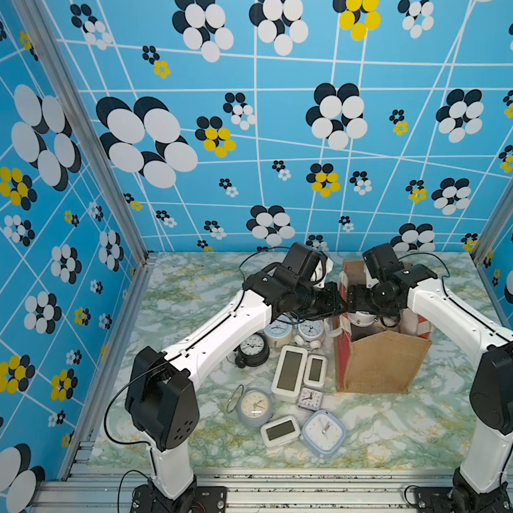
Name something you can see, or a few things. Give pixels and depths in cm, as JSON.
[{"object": "small clear square clock", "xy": [309, 399], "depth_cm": 88.2}, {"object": "grey round clock wire handle", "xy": [253, 406], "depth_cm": 84.7}, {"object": "large white digital clock", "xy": [287, 383], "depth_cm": 89.1}]
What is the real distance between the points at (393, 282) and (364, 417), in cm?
39.7
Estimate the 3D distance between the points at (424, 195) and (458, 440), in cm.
69.6
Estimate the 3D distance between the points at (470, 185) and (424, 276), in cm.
57.3
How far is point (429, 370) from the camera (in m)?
0.952
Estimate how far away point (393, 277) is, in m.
0.661
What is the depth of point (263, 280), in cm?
60.6
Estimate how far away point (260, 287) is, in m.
0.601
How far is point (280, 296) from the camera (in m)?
0.592
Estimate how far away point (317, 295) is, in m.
0.706
